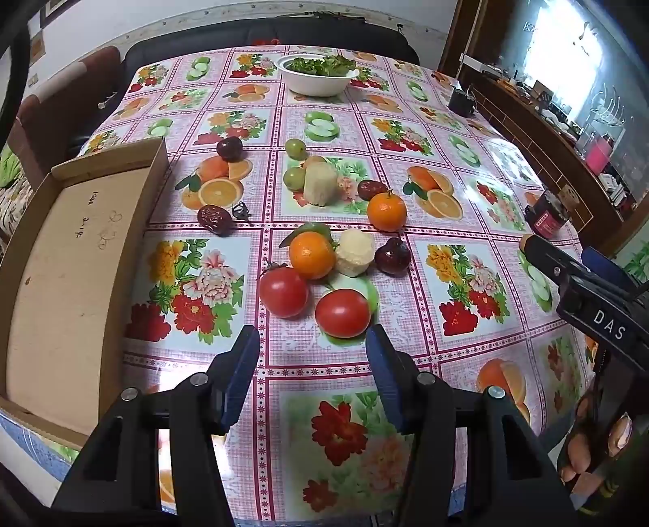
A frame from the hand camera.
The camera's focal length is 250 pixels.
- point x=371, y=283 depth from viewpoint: 7.5 inches
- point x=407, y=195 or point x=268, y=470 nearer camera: point x=268, y=470
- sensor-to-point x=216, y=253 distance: 7.6 inches
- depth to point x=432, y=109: 16.4 inches
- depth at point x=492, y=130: 16.5 inches
